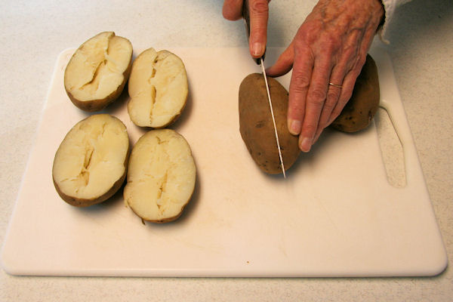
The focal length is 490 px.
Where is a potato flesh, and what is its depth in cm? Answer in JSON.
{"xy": [160, 176], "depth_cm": 48.0}
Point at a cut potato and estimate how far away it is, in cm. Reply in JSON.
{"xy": [264, 124], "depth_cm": 46.6}
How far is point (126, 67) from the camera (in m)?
0.533
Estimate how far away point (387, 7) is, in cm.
47.0
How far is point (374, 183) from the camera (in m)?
0.502
